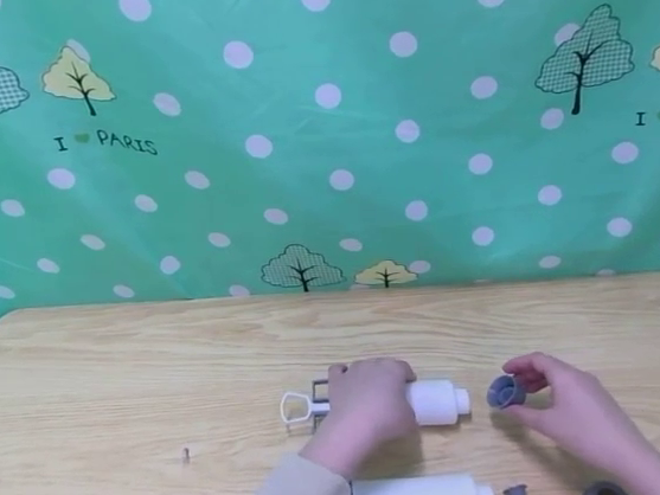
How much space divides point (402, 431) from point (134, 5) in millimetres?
458

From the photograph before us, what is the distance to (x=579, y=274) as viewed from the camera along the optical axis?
71.1 cm

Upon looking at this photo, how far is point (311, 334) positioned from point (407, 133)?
0.921ft

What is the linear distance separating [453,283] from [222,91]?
39.4 centimetres

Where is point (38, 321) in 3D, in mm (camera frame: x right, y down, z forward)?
(-376, 104, 724)

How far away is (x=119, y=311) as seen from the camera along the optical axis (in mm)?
719

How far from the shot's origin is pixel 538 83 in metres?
0.536

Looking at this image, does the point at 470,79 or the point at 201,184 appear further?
the point at 201,184

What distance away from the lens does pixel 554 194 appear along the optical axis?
0.624m

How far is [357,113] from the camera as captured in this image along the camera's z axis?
54.2 centimetres

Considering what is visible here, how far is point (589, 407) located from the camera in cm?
43.7

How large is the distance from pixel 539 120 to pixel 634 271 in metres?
0.283

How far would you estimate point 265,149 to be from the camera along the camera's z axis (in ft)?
1.800

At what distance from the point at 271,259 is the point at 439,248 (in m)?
0.202

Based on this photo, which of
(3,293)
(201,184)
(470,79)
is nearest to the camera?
(470,79)

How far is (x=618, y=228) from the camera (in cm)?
64.6

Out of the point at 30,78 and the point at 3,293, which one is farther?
the point at 3,293

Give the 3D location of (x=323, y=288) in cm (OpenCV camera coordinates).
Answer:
(-0.9, 5.7, 72.6)

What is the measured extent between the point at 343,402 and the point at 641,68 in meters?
0.466

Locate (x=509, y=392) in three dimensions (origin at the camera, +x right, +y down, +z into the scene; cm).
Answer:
(16.3, 14.4, 51.8)

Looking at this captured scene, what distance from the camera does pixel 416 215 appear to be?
0.622m

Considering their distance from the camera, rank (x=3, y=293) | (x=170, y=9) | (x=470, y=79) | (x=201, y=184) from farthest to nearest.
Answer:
(x=3, y=293)
(x=201, y=184)
(x=470, y=79)
(x=170, y=9)

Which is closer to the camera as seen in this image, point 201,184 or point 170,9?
point 170,9
